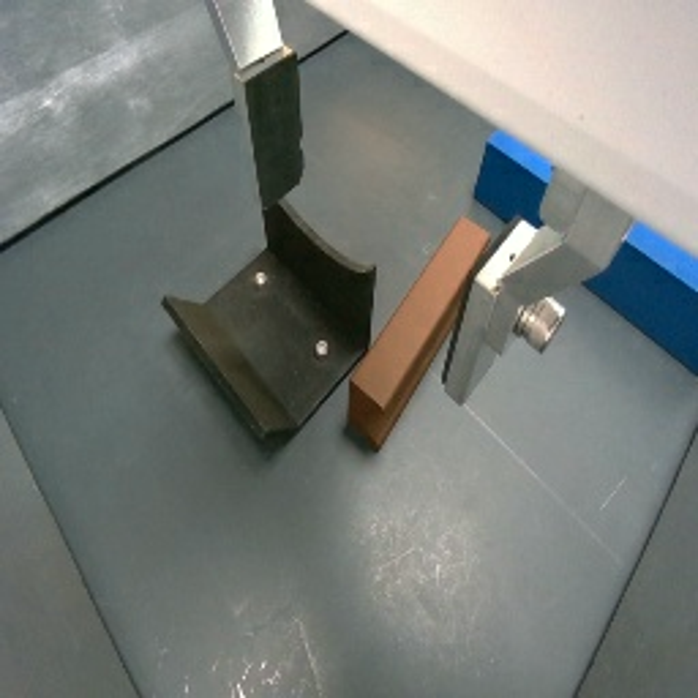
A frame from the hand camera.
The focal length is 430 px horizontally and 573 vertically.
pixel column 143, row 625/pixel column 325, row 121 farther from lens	pixel column 325, row 121
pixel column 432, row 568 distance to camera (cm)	27.1
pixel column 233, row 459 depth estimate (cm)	30.2
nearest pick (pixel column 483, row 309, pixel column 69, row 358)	pixel column 483, row 309
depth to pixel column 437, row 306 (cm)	30.3
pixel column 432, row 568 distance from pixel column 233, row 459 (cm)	14.6
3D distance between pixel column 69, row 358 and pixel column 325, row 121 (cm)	31.3
